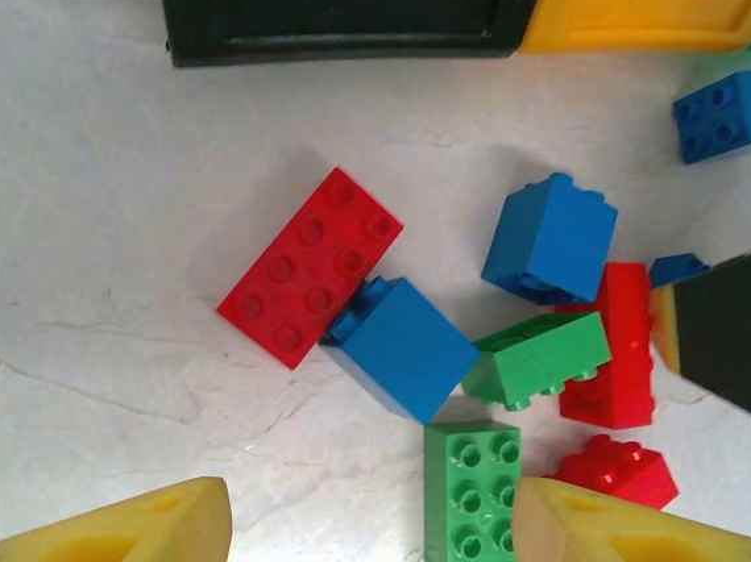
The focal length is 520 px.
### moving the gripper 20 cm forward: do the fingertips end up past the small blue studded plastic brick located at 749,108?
Yes

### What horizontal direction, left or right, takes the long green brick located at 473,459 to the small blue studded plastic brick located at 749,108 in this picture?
Right

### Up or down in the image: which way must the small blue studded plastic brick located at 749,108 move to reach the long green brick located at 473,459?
Down

